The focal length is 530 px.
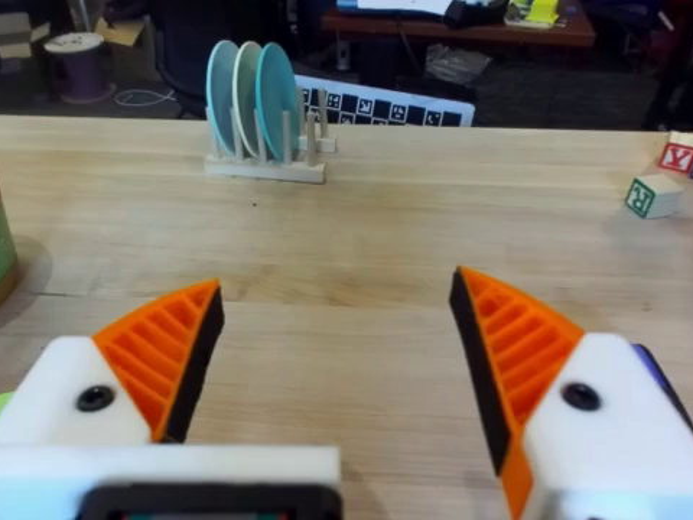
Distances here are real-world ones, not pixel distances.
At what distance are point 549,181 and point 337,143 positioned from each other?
0.739 ft

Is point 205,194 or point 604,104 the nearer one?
point 205,194

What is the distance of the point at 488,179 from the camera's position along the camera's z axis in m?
0.546

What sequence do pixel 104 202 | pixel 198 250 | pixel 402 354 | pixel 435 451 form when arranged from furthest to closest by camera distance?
pixel 104 202 → pixel 198 250 → pixel 402 354 → pixel 435 451

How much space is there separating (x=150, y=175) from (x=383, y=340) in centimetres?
31.8

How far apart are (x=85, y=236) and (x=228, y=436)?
251mm

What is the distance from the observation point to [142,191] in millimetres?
518

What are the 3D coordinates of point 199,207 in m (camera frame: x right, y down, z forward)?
(-0.140, -0.051, 0.500)

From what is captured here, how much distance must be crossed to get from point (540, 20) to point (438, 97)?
305 millimetres

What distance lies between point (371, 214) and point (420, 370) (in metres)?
0.181

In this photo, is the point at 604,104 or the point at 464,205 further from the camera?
the point at 604,104

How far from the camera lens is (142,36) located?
276.8cm

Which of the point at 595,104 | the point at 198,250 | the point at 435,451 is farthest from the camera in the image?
the point at 595,104

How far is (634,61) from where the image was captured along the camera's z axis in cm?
325.4

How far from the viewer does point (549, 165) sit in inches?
22.46

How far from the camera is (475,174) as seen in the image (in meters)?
0.553

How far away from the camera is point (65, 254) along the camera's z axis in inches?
17.34

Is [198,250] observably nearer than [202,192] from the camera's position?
Yes

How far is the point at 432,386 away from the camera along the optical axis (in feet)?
1.143

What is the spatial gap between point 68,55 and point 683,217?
2848 millimetres

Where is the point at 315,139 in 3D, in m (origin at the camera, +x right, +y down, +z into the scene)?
(-0.031, -0.119, 0.518)

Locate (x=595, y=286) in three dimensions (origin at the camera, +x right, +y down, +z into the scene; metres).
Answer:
(0.196, 0.021, 0.426)

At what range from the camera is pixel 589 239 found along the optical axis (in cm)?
47.4
